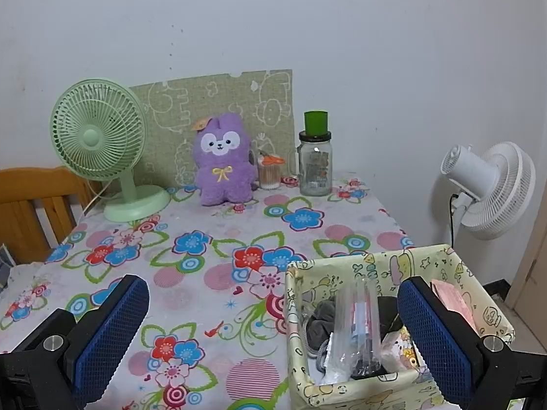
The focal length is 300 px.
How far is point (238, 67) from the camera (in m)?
0.69
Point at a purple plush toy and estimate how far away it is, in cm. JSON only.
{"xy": [227, 174], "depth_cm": 65.2}
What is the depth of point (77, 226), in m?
0.61
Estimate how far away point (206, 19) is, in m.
0.63
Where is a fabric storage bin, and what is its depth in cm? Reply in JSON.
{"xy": [352, 403], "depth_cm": 17.3}
